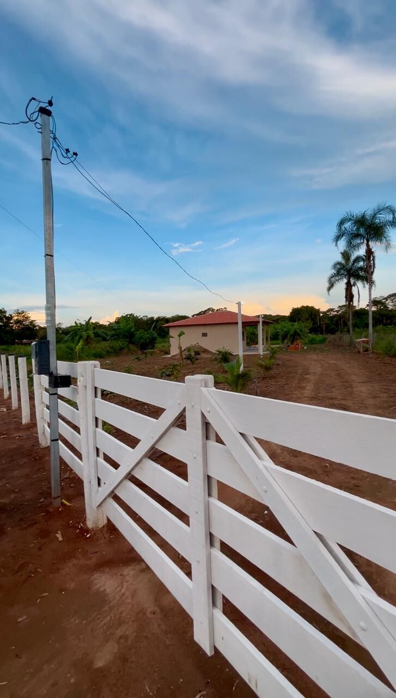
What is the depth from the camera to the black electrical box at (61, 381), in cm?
326.8
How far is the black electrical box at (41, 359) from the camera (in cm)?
315.8
